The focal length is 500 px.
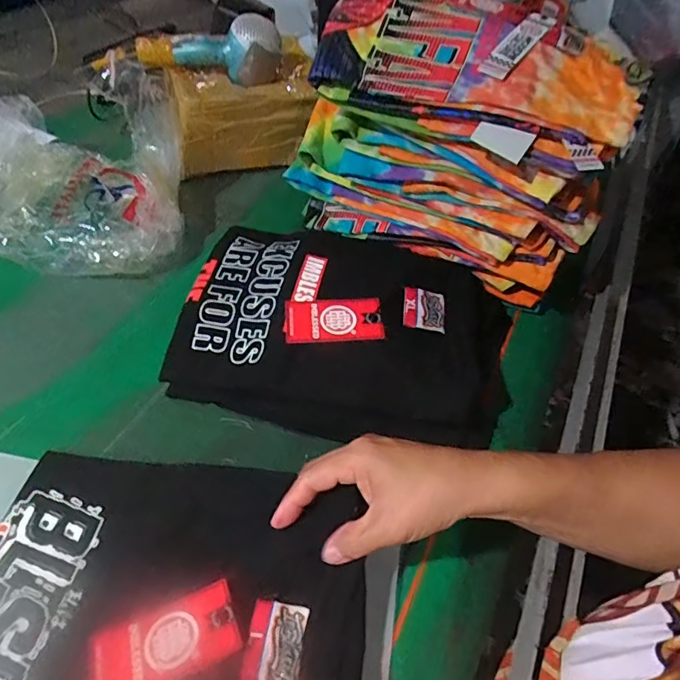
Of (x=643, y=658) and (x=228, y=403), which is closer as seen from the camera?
(x=643, y=658)

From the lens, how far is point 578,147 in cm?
43.4

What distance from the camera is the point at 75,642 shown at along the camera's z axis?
1.074 feet

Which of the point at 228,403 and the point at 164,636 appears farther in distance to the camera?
the point at 228,403

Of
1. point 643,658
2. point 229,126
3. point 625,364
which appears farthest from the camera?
point 625,364

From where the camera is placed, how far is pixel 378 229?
0.566 meters

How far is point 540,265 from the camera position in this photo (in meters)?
0.537

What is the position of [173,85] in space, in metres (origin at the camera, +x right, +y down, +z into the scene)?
(-0.218, -0.334, 0.659)

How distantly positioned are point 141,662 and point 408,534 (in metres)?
0.184

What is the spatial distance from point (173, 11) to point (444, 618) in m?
1.416

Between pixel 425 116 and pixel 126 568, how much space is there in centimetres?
45.2

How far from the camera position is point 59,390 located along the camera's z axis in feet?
1.547

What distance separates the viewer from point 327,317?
0.474 meters

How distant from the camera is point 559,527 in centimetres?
33.6

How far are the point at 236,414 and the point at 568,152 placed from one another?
37.6 cm

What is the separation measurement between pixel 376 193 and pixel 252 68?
0.962 ft

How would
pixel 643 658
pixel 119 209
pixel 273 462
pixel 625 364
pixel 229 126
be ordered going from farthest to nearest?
pixel 625 364 → pixel 229 126 → pixel 119 209 → pixel 273 462 → pixel 643 658

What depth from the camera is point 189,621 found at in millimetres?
328

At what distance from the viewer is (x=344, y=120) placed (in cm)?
51.5

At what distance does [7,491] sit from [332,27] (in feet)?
1.675

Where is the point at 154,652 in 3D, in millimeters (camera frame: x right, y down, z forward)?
(-117, 197, 317)

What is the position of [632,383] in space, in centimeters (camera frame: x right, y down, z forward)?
(101.0, 15.0, 173.8)

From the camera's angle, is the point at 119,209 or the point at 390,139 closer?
the point at 390,139
